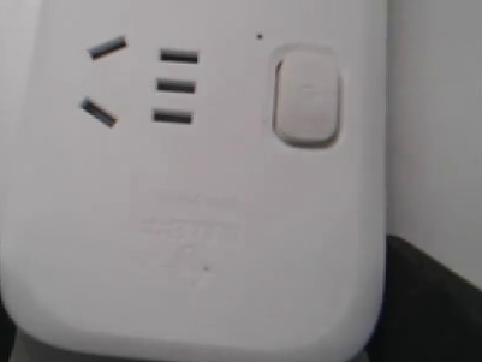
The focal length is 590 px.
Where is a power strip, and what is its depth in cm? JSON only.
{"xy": [196, 215], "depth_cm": 10.6}
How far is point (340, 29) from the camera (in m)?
0.120
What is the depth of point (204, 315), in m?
0.101
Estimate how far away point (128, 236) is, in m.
0.105
